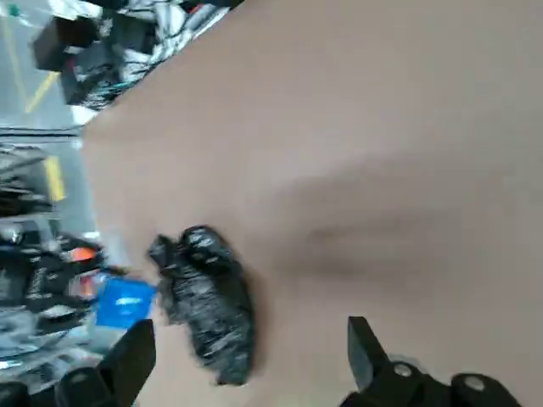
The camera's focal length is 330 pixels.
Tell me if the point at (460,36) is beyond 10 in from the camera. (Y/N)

Y

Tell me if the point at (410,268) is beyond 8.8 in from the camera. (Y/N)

Y

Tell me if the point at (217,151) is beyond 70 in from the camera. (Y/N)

N

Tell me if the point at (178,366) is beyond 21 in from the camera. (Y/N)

Y

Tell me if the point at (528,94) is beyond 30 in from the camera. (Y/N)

N

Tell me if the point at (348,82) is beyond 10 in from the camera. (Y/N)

Y

